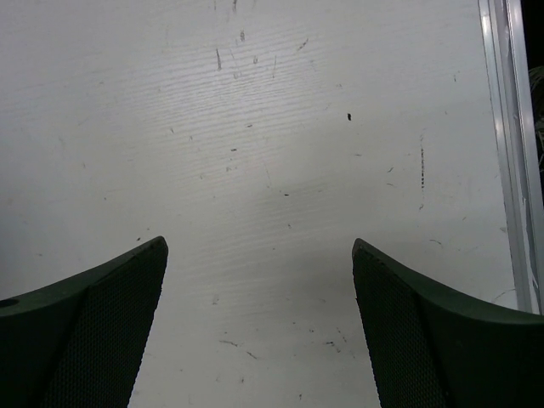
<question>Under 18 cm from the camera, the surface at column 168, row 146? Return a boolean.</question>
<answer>False</answer>
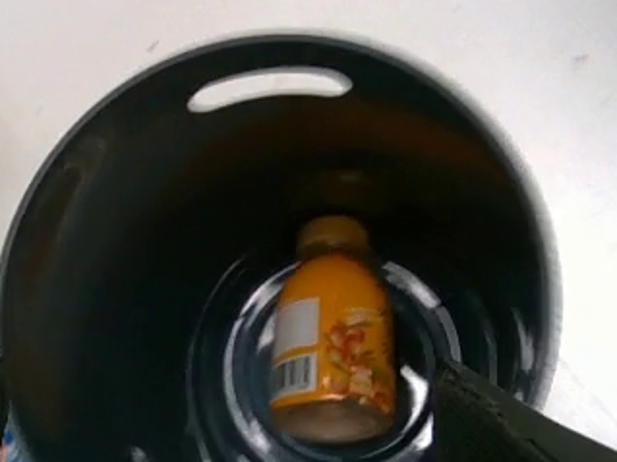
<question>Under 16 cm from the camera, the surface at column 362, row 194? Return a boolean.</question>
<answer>False</answer>
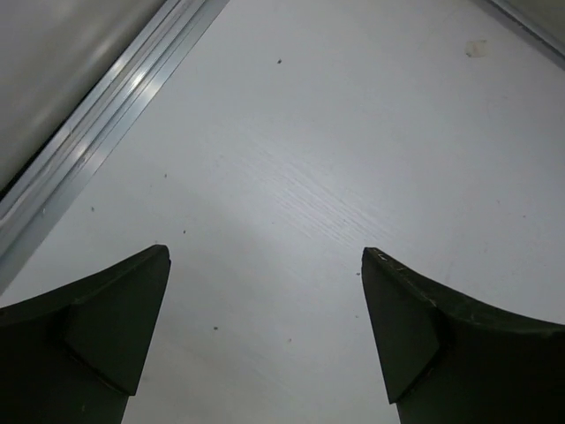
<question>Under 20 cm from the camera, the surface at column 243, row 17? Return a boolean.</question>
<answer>False</answer>
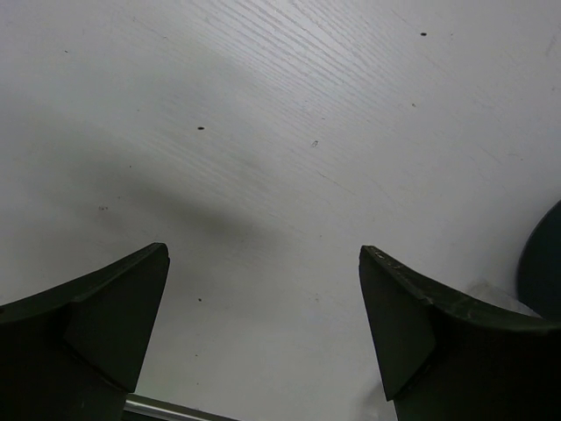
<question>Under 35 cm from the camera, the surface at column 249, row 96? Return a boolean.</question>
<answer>True</answer>
